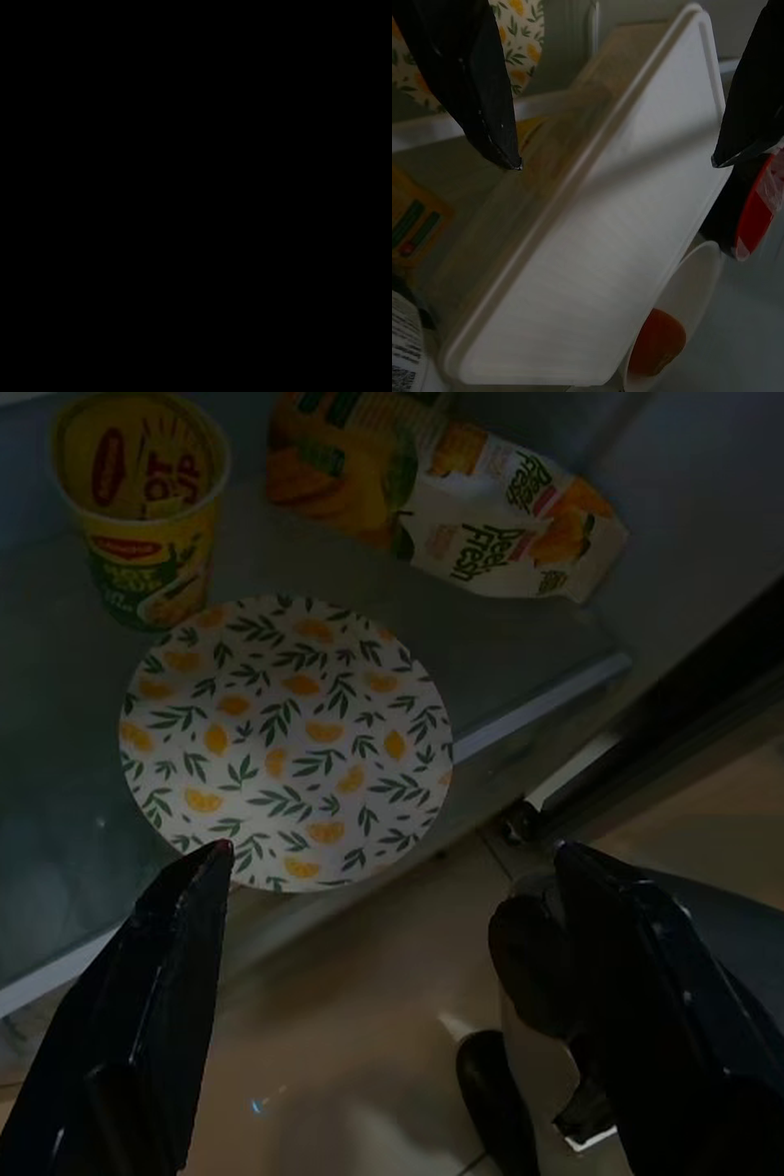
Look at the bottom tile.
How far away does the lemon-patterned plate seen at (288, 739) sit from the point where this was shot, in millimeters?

269

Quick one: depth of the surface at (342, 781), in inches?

10.6

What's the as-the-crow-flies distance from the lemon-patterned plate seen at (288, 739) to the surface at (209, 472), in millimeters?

105

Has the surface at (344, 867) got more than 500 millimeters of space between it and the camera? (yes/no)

No

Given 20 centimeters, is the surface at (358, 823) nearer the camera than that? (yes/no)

No

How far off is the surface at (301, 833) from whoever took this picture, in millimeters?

257

